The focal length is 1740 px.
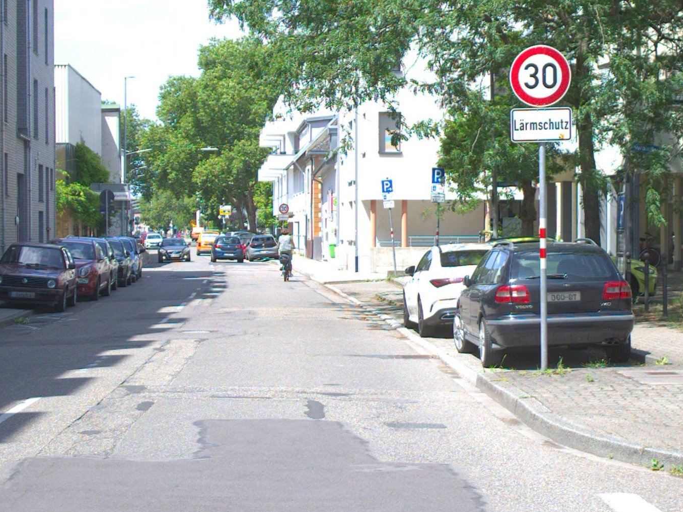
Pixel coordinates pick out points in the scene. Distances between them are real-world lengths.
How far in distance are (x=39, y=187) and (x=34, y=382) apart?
3913cm

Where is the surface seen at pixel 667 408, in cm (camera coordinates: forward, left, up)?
(1439, -270, -126)

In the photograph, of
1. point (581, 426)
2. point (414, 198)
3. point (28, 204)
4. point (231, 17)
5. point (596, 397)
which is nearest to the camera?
point (581, 426)

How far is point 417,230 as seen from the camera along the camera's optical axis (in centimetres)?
6503

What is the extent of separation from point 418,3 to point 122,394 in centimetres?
1118

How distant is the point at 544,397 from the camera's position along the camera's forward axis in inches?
606

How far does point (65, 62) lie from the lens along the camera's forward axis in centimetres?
6376

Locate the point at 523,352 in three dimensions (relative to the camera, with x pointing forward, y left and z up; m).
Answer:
(20.08, -2.10, -1.11)

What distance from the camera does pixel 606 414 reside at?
14173 mm

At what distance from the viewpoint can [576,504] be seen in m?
10.0

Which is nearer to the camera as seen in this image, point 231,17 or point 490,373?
point 490,373

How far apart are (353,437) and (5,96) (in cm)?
3552

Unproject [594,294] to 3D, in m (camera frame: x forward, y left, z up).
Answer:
(19.30, -2.81, -0.43)

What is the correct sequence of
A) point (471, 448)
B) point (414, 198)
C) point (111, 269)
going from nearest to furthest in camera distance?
1. point (471, 448)
2. point (111, 269)
3. point (414, 198)

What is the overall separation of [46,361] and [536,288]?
6.31 m

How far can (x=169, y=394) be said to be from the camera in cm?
1656

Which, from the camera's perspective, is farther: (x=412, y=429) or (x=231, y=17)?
(x=231, y=17)

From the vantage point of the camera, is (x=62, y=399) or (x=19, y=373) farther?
(x=19, y=373)

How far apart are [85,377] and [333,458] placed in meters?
7.19

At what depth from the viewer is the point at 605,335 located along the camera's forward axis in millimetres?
19182

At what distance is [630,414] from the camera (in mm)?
14132

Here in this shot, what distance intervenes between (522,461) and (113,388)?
6326mm

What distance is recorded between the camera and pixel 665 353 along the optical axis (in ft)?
66.6
